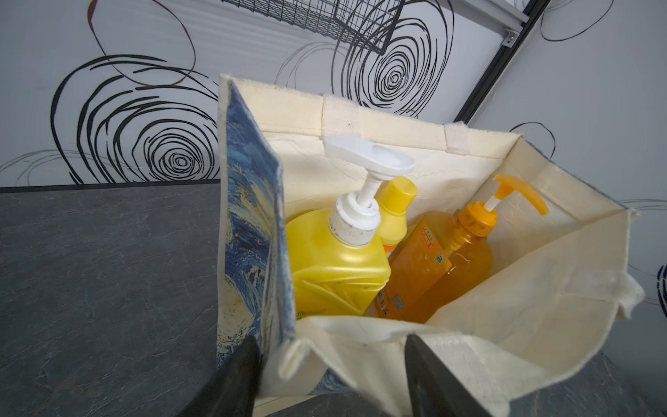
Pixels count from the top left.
How much more forward travel do the fingers need to be level with the yellow white-pump bottle at (336, 259)?
a: 0.071 m
b: 0.033 m
a
By how much should the gripper move forward to bring its tips level with the orange pump bottle at (451, 259)?
a: 0.153 m
b: 0.372 m
c: 0.239 m
a
I'm aiming for the small yellow bottle at (395, 212): left or right from here?
a: right
b: left
a
Could you tell me how far to the left or right the orange pump bottle at (451, 259) is from the fingers?
a: left by 0.138 m
b: right by 0.138 m
b
Are the gripper and the yellow white-pump bottle at (336, 259) aligned to within 0.04 m?
a: Yes
b: No
a
If the end effector travels 0.09 m straight along where it's pointed, does it stop short of the small yellow bottle at (395, 212)?
a: No
b: Yes
b
